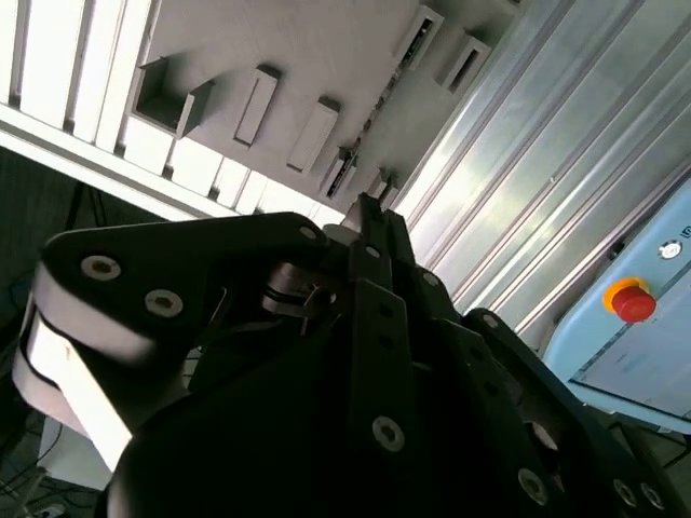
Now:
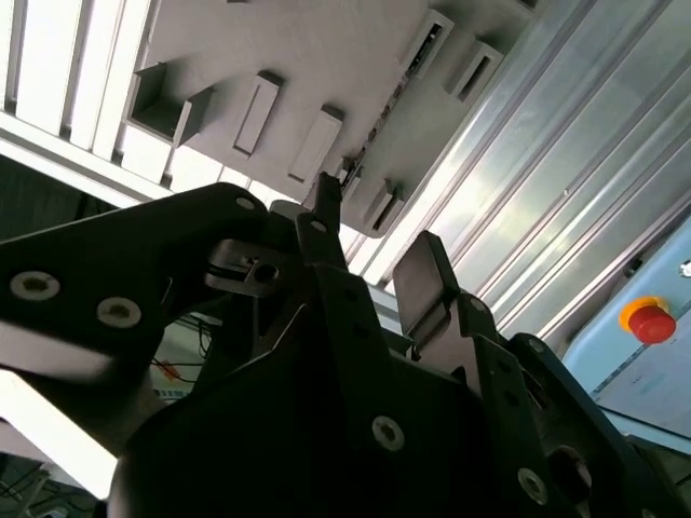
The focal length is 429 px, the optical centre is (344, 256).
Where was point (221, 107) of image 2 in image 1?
[221, 100]
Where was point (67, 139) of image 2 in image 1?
[70, 132]
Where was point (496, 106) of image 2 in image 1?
[485, 96]
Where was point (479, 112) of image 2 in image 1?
[469, 103]
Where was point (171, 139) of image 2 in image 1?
[174, 131]
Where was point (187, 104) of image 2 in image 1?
[190, 97]
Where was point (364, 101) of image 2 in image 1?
[359, 94]
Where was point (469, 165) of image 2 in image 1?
[459, 154]
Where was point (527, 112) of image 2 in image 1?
[514, 103]
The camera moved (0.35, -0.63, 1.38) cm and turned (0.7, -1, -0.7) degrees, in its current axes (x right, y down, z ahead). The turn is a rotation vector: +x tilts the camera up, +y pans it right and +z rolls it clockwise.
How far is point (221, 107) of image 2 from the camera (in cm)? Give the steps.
In image 1: (221, 100)
Lens distortion: small
Without the rotation = (221, 100) rotated by (-0.7, 1, 0.7) degrees = (231, 105)
Shift in x = 231 - 221 = 10 px
Pixels from centre = 231 - 344 = -113 px
Depth = (focal length * move right - pixels from centre * move ahead) / shift = (429 * 0.35 - (-113) * 1.38) / 10 = (150.15 - (-155.94)) / 10 = 306.09 / 10 = 30.6 cm
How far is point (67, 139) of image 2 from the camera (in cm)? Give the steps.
In image 1: (70, 132)
Lens distortion: small
Without the rotation = (70, 132) rotated by (-0.7, 1, 0.7) degrees = (83, 136)
Shift in x = 83 - 67 = 16 px
Pixels from centre = 83 - 344 = -261 px
Depth = (focal length * move right - pixels from centre * move ahead) / shift = (429 * 0.35 - (-261) * 1.38) / 16 = (150.15 - (-360.18)) / 16 = 510.33 / 16 = 31.9 cm
